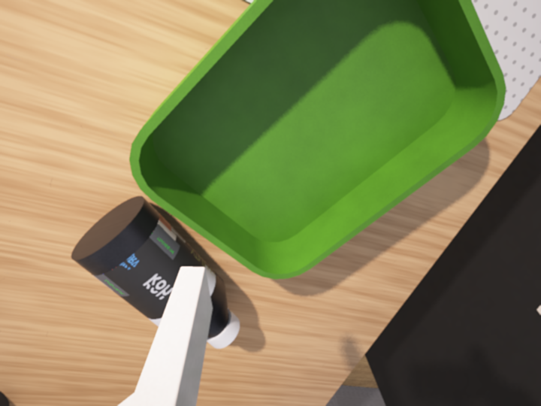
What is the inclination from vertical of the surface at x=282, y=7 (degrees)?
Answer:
90
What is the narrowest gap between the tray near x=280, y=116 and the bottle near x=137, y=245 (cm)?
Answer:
1.5
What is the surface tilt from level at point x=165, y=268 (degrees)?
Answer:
45
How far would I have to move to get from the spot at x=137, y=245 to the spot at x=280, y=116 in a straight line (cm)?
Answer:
11.9
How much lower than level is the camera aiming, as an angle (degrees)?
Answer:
59
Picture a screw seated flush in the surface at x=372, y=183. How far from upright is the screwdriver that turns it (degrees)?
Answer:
90
